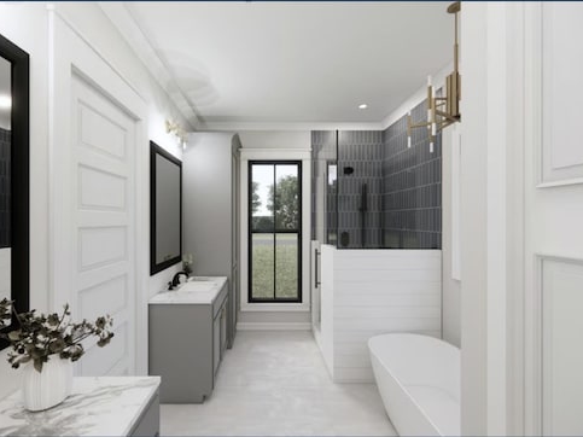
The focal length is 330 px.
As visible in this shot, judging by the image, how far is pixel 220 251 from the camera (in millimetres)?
3380

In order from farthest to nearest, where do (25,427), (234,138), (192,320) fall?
(234,138) > (192,320) > (25,427)

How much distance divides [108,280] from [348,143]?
9.94 ft

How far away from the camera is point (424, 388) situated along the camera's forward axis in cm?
256

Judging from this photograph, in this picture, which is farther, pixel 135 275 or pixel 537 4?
pixel 135 275

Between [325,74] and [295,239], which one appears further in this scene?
[295,239]

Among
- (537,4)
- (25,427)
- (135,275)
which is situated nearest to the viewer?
(537,4)

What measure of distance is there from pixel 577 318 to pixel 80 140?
5.12 ft

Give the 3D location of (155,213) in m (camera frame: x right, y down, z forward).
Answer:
(-1.02, -0.04, 2.39)

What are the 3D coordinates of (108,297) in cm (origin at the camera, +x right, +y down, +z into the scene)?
(-96, 41, 166)

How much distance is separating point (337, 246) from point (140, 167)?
5.52 feet

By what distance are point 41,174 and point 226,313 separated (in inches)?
97.3

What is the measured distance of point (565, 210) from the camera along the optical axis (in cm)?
44

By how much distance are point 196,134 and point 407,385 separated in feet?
9.53

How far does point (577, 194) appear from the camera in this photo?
0.44 meters

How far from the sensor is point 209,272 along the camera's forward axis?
3.36 meters

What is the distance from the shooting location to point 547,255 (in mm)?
440

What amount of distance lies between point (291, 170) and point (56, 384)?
348 centimetres

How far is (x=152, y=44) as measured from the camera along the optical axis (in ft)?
1.37

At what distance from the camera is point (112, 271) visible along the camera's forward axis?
169 cm

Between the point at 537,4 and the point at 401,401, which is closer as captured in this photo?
the point at 537,4

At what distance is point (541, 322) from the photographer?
0.44 m

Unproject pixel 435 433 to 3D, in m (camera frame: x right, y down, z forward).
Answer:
(0.67, 1.02, 1.63)
